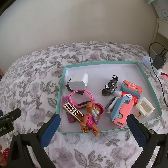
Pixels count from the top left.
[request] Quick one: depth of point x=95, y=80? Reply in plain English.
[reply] The estimated depth of point x=95, y=80 from the camera is 26.6 cm.
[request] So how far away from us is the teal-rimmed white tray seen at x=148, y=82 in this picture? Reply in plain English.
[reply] The scene depth at the teal-rimmed white tray seen at x=148, y=82 is 20.2 cm.
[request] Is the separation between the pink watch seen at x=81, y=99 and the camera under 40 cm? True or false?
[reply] True.
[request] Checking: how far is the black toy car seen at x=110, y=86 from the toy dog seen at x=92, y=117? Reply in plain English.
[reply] As the crow flies, the black toy car seen at x=110, y=86 to the toy dog seen at x=92, y=117 is 9.5 cm.
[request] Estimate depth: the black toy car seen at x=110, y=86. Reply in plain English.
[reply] As far as I can tell, the black toy car seen at x=110, y=86 is 20.6 cm from the camera.
